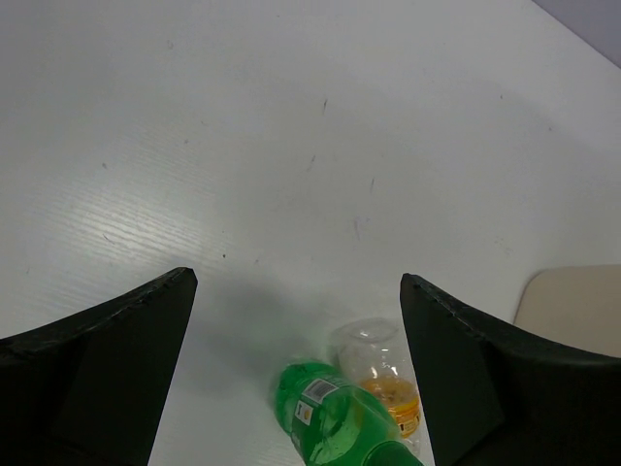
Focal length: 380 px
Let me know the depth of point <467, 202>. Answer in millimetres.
About 404 millimetres
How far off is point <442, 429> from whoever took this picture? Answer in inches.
About 4.0 inches
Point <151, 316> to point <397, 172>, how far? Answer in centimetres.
About 30.8 centimetres
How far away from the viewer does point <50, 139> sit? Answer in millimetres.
About 275 millimetres
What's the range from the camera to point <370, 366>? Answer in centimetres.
About 34.6 centimetres
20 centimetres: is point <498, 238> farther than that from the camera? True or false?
True
